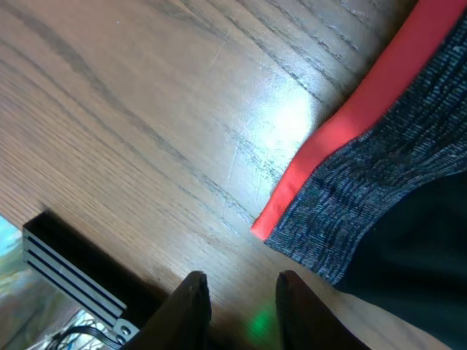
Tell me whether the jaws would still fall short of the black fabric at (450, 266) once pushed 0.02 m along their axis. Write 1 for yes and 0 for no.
1
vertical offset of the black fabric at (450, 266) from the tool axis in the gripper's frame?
Shift 2.0 cm down.
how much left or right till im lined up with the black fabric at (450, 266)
Should be 8.8 cm to the right.
